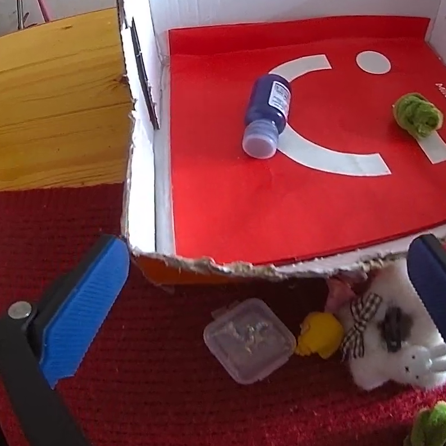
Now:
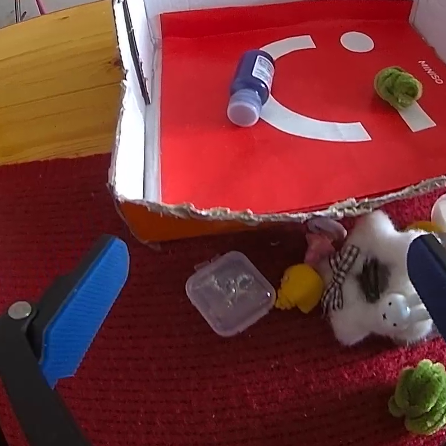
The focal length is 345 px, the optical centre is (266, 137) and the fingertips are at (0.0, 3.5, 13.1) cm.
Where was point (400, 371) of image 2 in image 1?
[415, 411]
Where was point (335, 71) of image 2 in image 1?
[352, 95]
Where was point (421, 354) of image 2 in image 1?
[436, 393]
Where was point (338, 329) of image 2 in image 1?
[357, 374]
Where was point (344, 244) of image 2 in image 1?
[365, 291]
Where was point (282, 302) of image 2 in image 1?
[302, 349]
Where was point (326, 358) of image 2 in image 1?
[344, 401]
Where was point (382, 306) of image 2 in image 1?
[405, 359]
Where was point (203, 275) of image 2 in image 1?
[221, 322]
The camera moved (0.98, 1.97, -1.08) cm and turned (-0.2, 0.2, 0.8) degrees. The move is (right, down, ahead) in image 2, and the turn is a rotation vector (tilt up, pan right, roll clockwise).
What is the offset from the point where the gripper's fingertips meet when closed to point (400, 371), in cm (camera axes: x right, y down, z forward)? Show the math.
Match in image 1: (415, 411)
Lens distortion: too large to triangulate
Depth ≈ 12.7 cm
Right of the camera ≈ 6.3 cm
Down from the camera ≈ 11.1 cm
Offset = (right, down, depth) - fingertips = (6.3, 11.1, 12.7) - (0.0, 3.5, 13.1) = (6.3, 7.6, -0.4) cm
Between the fingers? no
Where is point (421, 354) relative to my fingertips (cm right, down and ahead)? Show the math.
Match in image 1: (436, 393)
Lens distortion: too large to triangulate
Depth ≈ 13.2 cm
Right of the camera ≈ 7.5 cm
Down from the camera ≈ 10.6 cm
Offset = (right, down, depth) - fingertips = (7.5, 10.6, 13.2) - (0.0, 3.5, 13.1) = (7.5, 7.1, 0.1) cm
Between the fingers? no
